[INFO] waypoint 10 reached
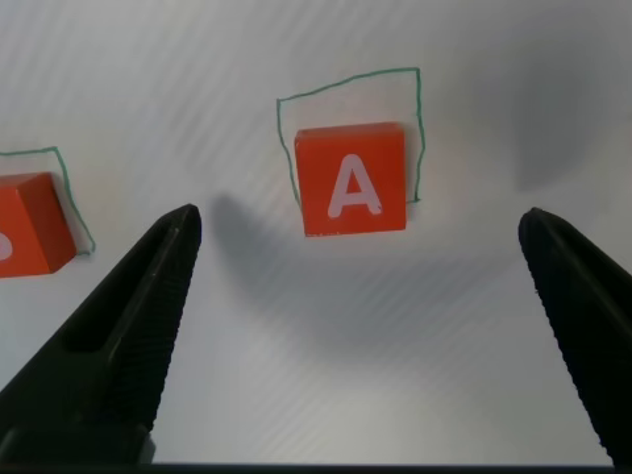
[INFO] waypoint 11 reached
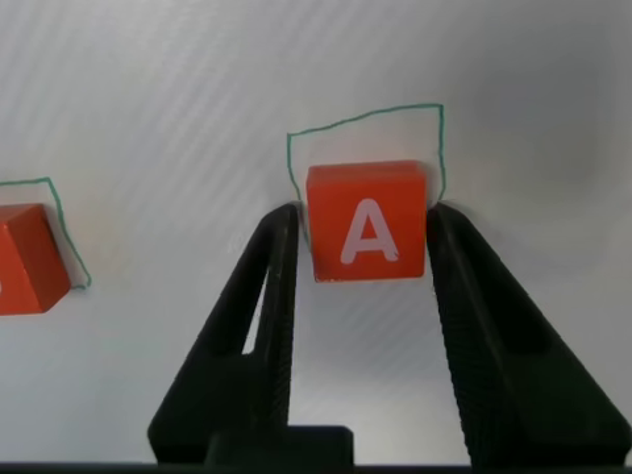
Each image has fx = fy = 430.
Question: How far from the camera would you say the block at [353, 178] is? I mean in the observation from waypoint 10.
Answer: 11.7 centimetres

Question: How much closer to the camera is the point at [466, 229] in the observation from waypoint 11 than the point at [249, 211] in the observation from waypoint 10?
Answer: 3.4 centimetres

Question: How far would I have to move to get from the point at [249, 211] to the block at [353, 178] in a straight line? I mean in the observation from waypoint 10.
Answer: 3.9 centimetres

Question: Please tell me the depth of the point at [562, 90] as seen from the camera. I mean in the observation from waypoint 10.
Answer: 12.0 centimetres

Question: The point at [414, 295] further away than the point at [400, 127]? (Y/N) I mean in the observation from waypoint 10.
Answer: Y

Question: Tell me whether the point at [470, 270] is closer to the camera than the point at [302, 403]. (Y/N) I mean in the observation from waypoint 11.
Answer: Y

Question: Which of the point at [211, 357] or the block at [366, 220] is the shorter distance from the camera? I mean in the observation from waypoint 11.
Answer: the point at [211, 357]

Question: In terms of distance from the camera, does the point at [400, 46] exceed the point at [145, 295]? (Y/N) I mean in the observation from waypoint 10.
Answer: Y

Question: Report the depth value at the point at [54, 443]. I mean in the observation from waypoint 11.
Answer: 16.7 centimetres

